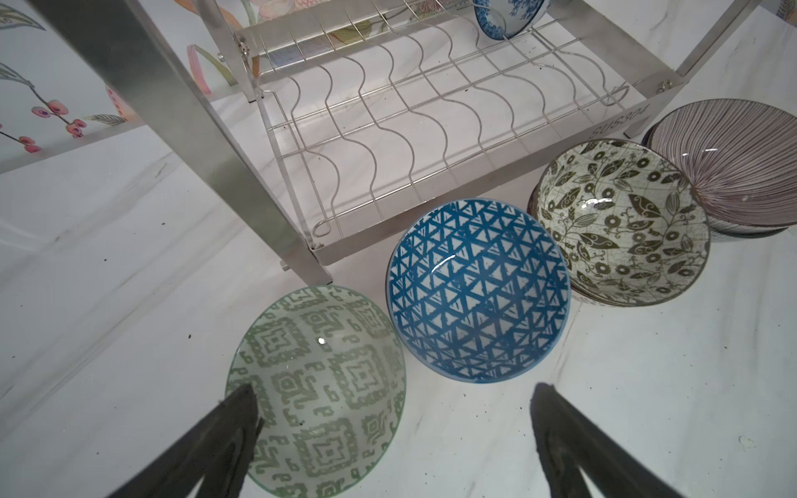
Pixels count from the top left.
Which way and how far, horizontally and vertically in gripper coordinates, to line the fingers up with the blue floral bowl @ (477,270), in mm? Right: 72mm, then down: 38mm
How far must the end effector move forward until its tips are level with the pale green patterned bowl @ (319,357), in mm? 107mm
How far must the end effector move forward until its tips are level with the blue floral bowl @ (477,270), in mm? 137mm
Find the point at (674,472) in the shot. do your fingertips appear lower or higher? Higher
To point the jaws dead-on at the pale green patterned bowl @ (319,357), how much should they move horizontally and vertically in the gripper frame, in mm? Left: 60mm, then down: 96mm
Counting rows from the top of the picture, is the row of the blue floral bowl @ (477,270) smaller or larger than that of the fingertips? Smaller
